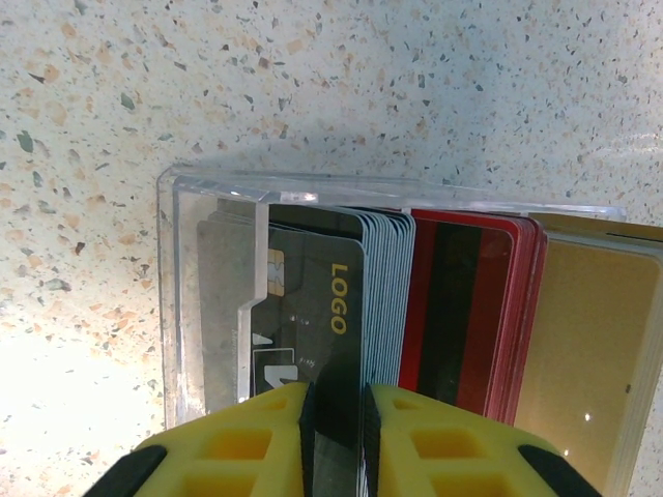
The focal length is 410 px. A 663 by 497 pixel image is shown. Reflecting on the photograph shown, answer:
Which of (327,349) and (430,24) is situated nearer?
(327,349)

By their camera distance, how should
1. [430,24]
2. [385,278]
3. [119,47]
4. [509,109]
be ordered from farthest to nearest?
[509,109], [430,24], [119,47], [385,278]

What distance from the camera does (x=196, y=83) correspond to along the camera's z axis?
0.115m

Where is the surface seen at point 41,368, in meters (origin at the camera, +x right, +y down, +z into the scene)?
(-0.083, 0.033, 0.115)

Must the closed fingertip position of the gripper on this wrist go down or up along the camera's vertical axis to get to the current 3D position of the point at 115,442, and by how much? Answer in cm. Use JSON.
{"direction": "down", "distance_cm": 2.6}

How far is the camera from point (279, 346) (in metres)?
0.095

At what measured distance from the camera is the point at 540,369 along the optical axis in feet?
0.366

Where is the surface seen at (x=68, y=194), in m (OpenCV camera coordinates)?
(-0.071, -0.016, 0.108)

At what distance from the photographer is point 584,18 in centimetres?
17.5

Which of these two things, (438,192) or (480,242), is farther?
(438,192)

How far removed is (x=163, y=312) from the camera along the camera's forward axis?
0.126 meters

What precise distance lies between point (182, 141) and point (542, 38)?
0.496 ft

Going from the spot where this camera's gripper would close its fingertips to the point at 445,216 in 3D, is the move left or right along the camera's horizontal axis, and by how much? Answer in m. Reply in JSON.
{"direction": "right", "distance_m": 0.028}

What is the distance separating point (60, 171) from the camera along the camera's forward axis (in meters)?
0.106

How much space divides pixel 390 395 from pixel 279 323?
0.030 meters

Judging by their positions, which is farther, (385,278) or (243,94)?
(243,94)

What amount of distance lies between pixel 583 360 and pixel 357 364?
0.063 metres

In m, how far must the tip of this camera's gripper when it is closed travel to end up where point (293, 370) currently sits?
0.013

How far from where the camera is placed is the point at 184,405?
13.4cm

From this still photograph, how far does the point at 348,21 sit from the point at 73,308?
12.2cm

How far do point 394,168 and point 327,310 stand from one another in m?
0.081

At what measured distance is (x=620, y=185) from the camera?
0.214 m

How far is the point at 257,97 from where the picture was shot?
0.124m

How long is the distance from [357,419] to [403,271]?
0.109ft

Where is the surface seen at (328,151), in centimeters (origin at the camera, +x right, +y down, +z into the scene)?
(-0.1, -3.4, 13.8)

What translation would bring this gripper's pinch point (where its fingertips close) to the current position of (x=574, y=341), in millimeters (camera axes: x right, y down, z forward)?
(62, -11, 12)

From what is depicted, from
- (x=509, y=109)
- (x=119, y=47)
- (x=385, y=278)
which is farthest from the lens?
(x=509, y=109)
